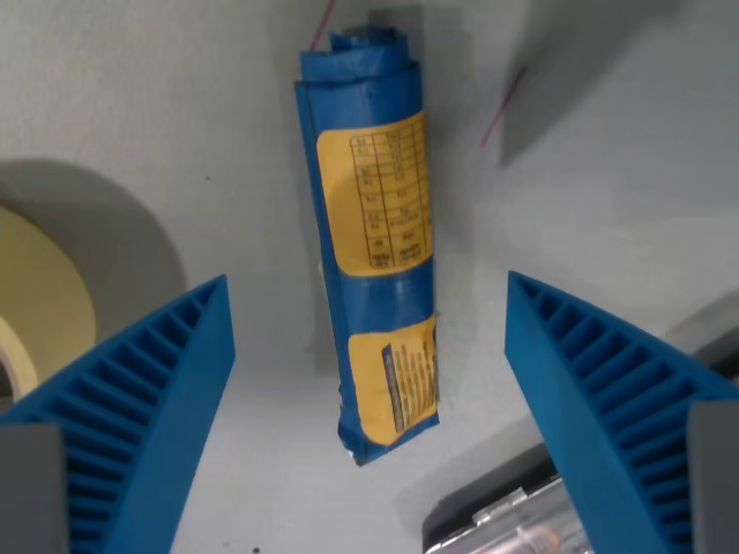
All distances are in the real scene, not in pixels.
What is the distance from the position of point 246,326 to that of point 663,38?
6.96 inches

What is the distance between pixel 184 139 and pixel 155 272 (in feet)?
0.173

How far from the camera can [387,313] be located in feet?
0.771

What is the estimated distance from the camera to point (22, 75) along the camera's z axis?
23.1 centimetres

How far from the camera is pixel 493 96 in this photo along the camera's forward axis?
23.4 cm

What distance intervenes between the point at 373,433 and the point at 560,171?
0.116 m

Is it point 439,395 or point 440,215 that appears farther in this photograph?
point 439,395

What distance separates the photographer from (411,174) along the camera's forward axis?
0.704 ft

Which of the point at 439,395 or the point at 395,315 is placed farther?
the point at 439,395

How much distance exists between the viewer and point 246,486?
0.998ft

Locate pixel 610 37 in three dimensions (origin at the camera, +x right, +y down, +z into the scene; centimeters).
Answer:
(7.6, -7.9, 22.6)

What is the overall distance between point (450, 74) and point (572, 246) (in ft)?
0.253

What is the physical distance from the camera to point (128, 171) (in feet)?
0.801

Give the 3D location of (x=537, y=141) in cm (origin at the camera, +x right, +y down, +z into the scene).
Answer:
(5.6, -4.9, 24.0)

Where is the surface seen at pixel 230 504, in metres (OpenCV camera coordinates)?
(-0.063, 0.097, 0.309)

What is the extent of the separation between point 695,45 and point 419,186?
101mm

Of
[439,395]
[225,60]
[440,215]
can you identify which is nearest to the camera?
[225,60]

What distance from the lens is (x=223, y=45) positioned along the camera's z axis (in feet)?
0.743

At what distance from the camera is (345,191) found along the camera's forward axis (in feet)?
0.709

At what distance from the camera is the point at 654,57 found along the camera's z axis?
9.00 inches

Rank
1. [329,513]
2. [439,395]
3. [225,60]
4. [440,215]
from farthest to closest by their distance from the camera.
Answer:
[329,513] > [439,395] > [440,215] > [225,60]

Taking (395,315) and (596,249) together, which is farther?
(596,249)

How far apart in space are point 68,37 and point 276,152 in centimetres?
7.4
